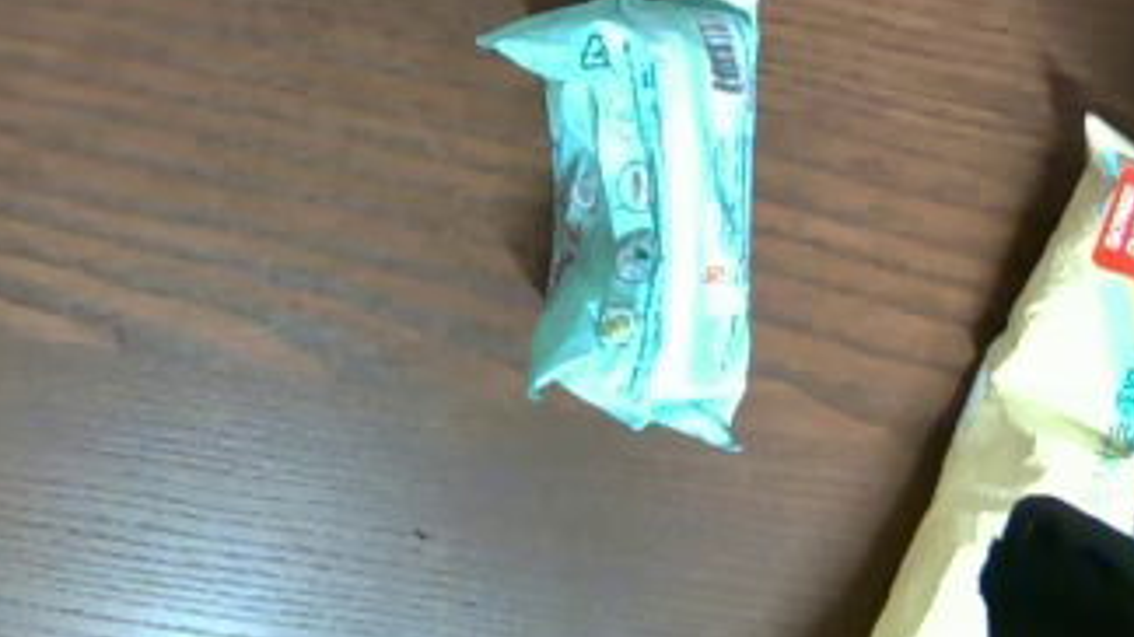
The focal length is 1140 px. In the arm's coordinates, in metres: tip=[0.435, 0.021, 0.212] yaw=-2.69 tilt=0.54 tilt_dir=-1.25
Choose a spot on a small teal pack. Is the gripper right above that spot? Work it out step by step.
Small teal pack: pixel (642, 57)
Going straight down, the gripper lands at: (362, 350)
Offset right in the picture: about 0.066 m
Offset up in the picture: about 0.075 m
Picture right, in the arm's axes = (cos(yaw), sin(yaw)) = (cos(-2.69), sin(-2.69)) = (-0.900, -0.436)
Picture up, in the arm's axes = (-sin(yaw), cos(yaw)) = (0.436, -0.900)
Move = offset right * picture right + offset up * picture up = 0.066 * (-0.900, -0.436) + 0.075 * (0.436, -0.900) = (-0.027, -0.096) m
New position = tip + move = (0.435, 0.021) + (-0.027, -0.096) = (0.408, -0.075) m
Distance to move = sqrt((-0.027)^2 + (-0.096)^2) = 0.100 m
Lined up (within 0.02 m)? 0.100 >= 0.02, so no
